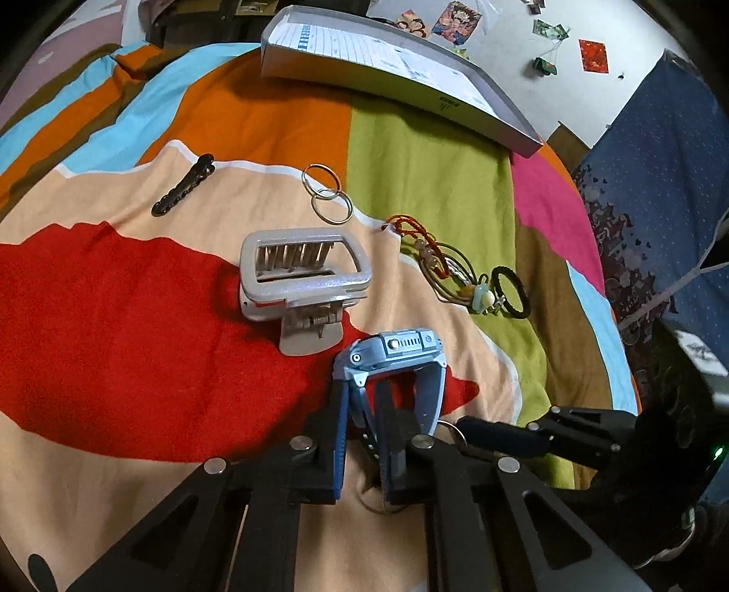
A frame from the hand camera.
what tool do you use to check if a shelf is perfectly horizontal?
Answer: a spirit level
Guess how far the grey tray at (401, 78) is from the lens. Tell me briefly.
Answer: Roughly 17.8 cm.
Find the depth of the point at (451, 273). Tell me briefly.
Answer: 22.7 cm.
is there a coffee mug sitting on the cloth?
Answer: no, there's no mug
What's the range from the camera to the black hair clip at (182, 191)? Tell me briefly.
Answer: It's about 13.9 cm away.
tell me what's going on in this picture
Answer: a black gripper is reaching toward a light blue watch on a colorful cloth. small accessories are scattered around it, including a silvery claw clip, a twisted black clip, metal rings and some bracelets. a shallow box with printed paper in it sits at the back, near a white wall with pictures on it.
